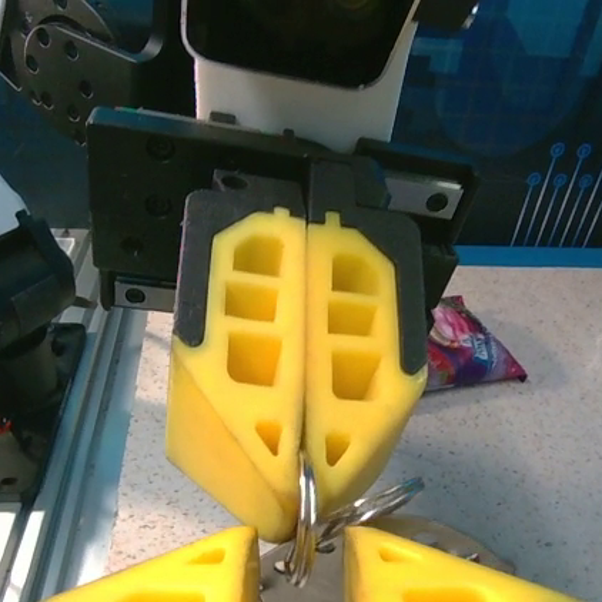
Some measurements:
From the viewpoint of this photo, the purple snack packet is 50.8 cm away.
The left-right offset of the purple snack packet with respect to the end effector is 15.5 cm to the right.
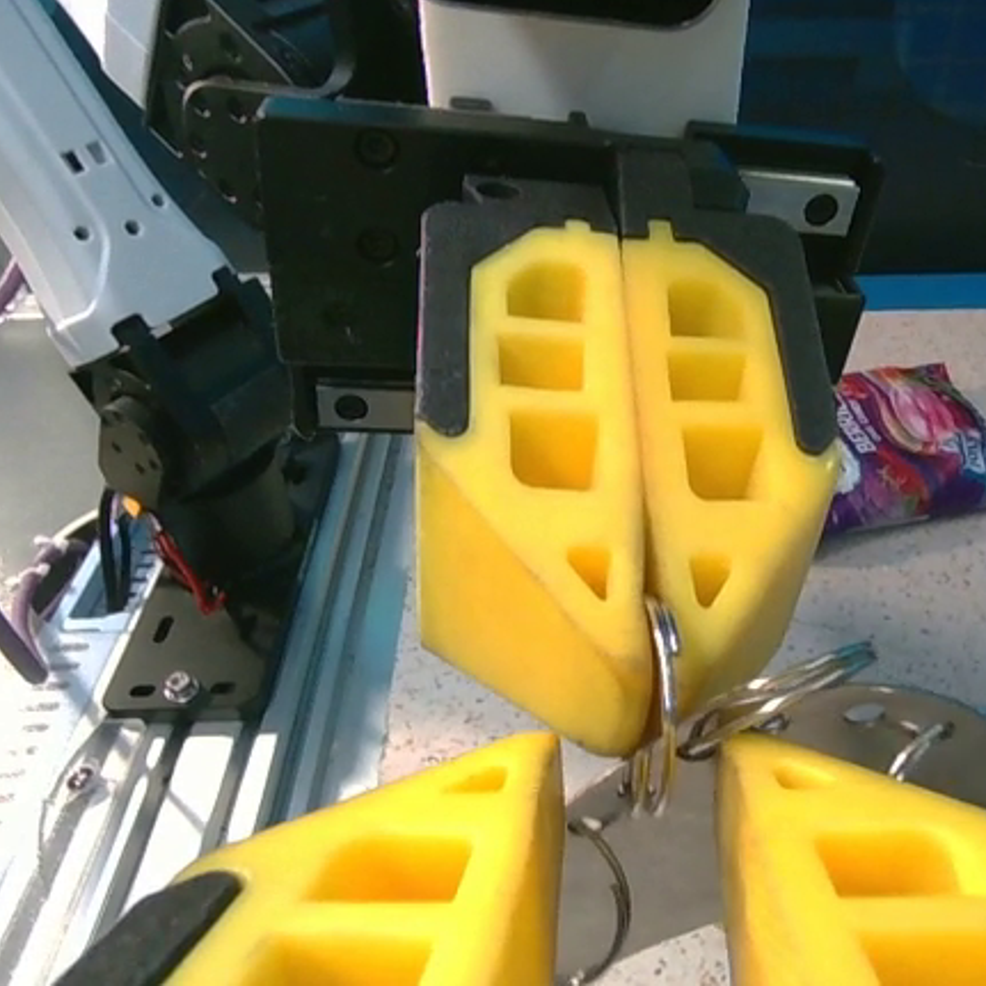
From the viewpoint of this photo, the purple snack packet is 49.8 cm away.
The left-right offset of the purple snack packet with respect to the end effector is 16.4 cm to the right.
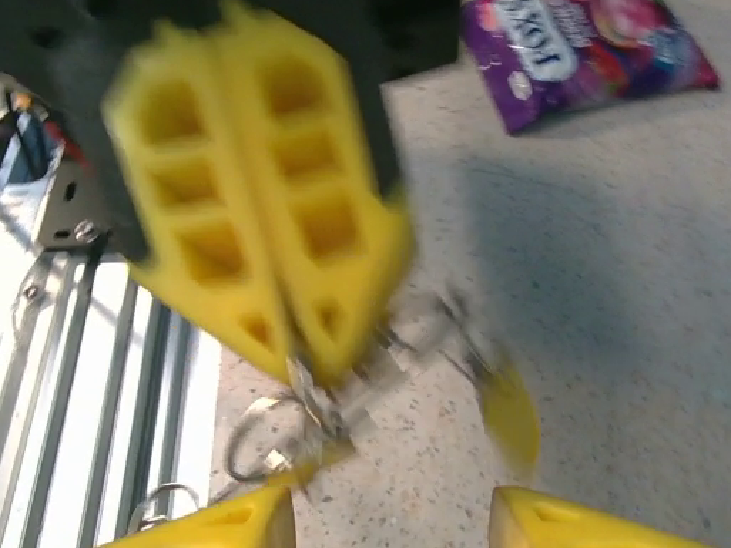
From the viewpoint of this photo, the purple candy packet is 40.0 cm away.
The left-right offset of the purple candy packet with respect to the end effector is 14.1 cm to the right.
